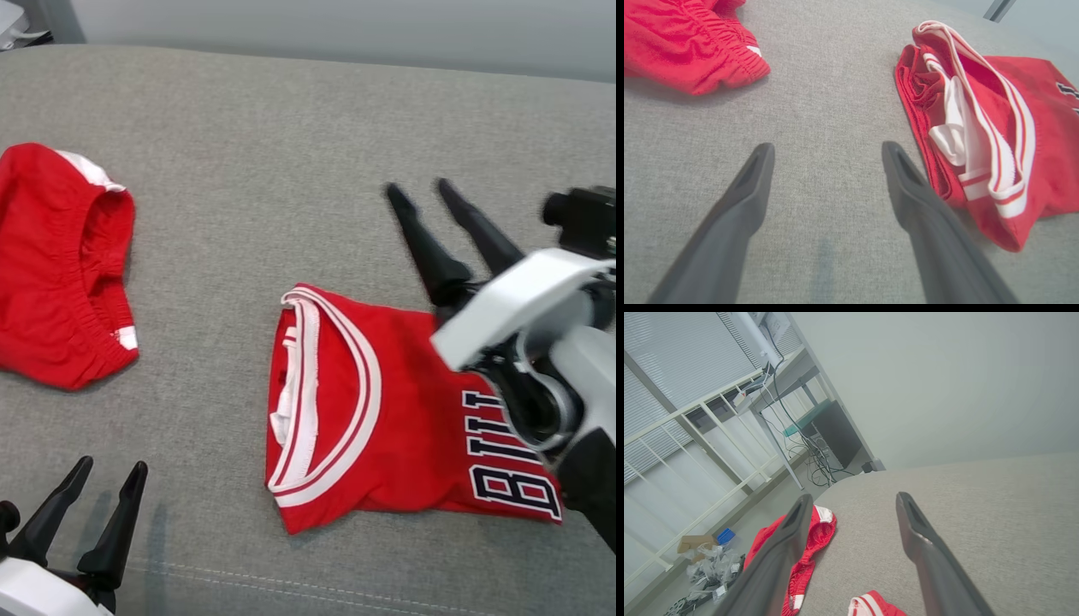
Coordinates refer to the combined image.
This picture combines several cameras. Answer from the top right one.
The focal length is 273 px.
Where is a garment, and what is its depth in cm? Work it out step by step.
Position in the image: (1031, 141)
Opposite edges: (940, 22), (1051, 214)
Size in pixels = √((1051 - 940)² + (214 - 22)²) = 222 px
Actual size ≈ 16.4 cm
Distance = focal length · actual size / size in pixels = 273 · 16.4 / 222 = 20.2 cm
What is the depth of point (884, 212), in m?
0.17
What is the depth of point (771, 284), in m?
0.14
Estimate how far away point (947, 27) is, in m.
0.22
